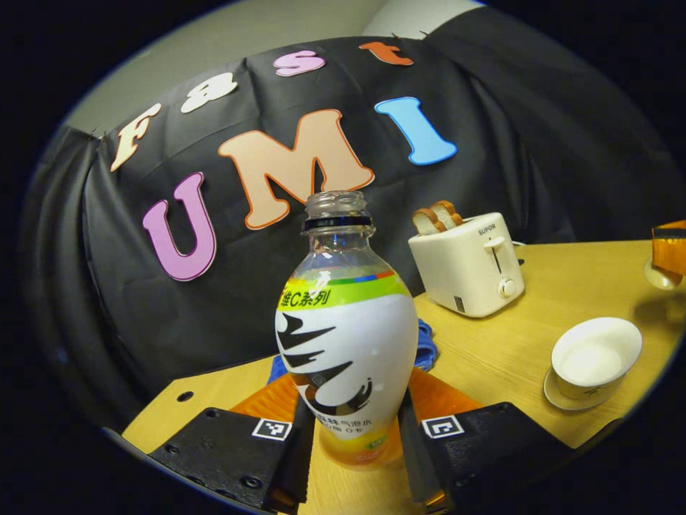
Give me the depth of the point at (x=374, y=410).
about 3.0 inches

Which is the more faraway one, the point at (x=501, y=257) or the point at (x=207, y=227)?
the point at (x=207, y=227)

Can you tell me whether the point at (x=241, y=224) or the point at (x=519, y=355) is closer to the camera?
the point at (x=519, y=355)

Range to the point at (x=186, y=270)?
about 22.8 inches

